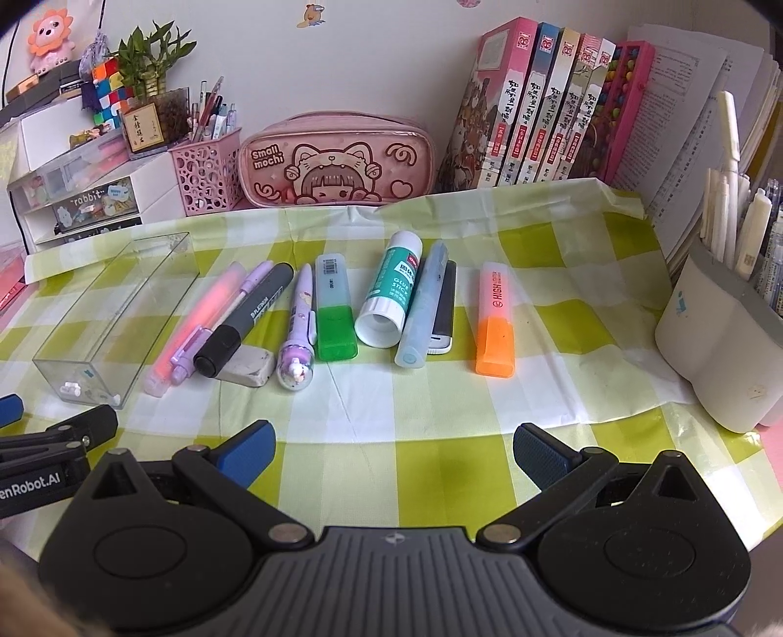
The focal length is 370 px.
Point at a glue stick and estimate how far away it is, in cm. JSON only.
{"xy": [379, 326], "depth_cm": 22.5}
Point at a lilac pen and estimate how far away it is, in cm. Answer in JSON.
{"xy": [297, 356], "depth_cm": 20.3}
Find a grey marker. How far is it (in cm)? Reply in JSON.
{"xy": [216, 352], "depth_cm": 19.0}
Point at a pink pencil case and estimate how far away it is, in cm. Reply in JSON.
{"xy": [327, 158], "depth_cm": 35.8}
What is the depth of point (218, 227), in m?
0.34
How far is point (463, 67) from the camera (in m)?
0.36
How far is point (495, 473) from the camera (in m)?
0.17
